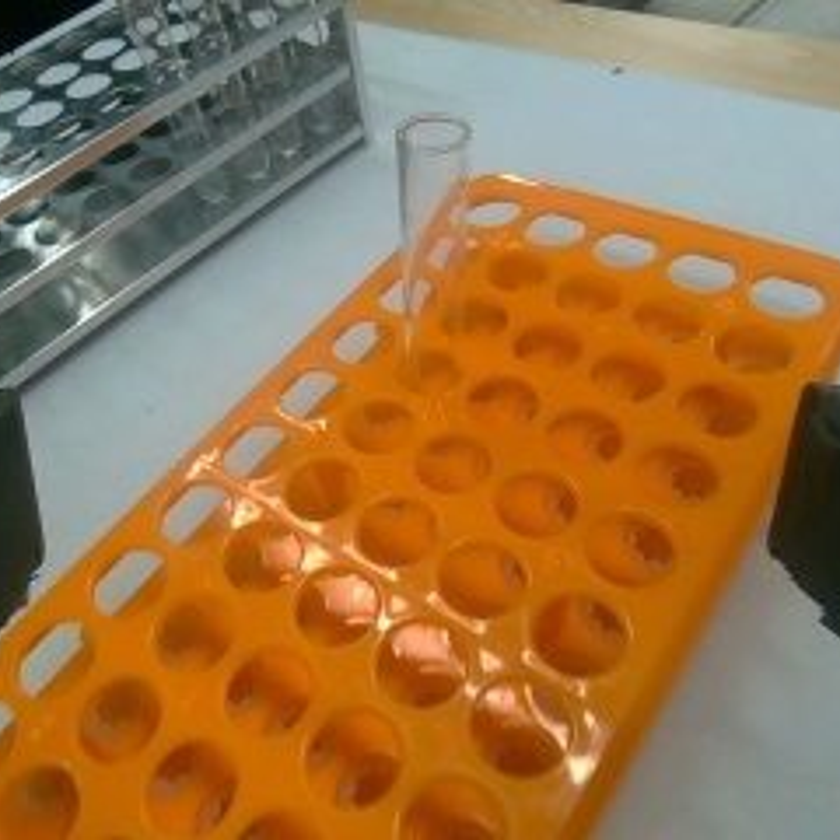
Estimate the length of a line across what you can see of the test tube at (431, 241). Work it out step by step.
Real span ≈ 1.3 cm
Opposite edges: (404, 241), (463, 241)
Apparent span = 463 − 404 = 59 px
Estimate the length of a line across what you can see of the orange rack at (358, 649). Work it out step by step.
Real span ≈ 12.4 cm
Opposite edges: (232, 410), (607, 792)
Apparent span = √((607 − 232)² + (792 − 410)²) = 535 px
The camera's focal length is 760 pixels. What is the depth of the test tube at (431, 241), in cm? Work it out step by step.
Distance = focal length × real span / apparent span = 760 × 1.3 / 59 = 16.7 cm
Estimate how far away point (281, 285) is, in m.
0.315
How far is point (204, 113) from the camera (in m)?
0.313
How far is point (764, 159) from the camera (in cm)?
31.2
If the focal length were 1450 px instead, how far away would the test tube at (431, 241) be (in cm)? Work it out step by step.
Distance = focal length × real span / apparent span = 1450 × 1.3 / 59 = 31.9 cm
